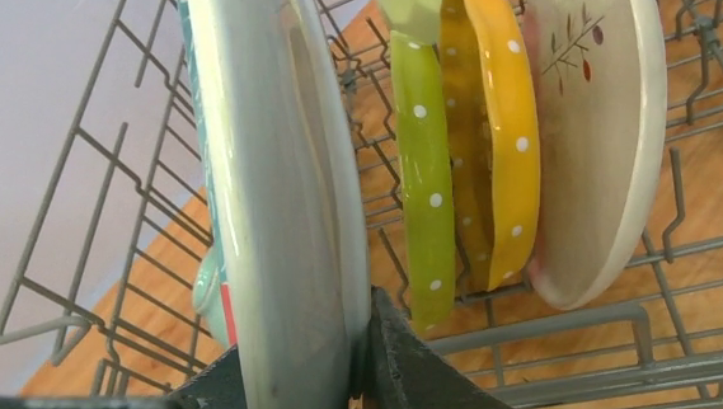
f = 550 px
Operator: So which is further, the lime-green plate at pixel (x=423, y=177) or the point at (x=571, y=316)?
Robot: My answer is the point at (x=571, y=316).
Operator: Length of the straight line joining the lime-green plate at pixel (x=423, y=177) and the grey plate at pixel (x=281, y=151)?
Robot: They're about 19.8 cm apart.
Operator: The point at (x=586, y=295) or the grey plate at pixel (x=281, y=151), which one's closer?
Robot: Pretty sure it's the grey plate at pixel (x=281, y=151).
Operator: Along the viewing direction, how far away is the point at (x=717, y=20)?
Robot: The camera is 45.7 cm from the point at (x=717, y=20).
